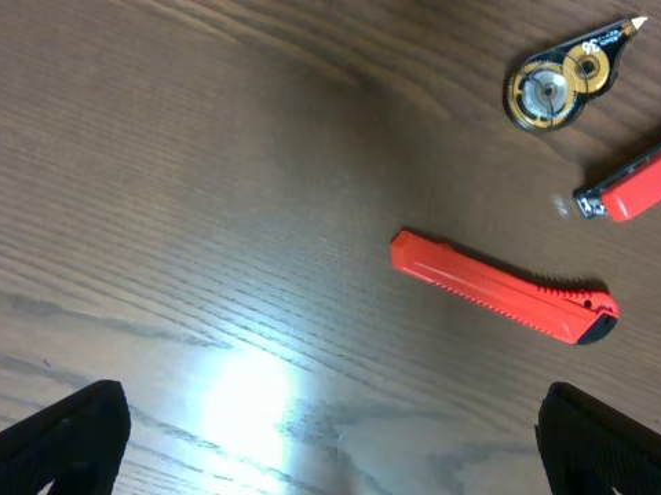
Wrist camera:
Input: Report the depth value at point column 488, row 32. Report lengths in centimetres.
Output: 27.6 cm
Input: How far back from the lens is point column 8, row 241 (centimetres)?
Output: 27.7 cm
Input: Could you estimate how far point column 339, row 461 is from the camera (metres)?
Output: 0.295 m
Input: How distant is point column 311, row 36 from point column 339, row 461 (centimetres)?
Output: 27.3 cm
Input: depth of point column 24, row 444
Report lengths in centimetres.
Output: 6.6 cm
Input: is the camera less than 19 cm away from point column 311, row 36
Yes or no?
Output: No
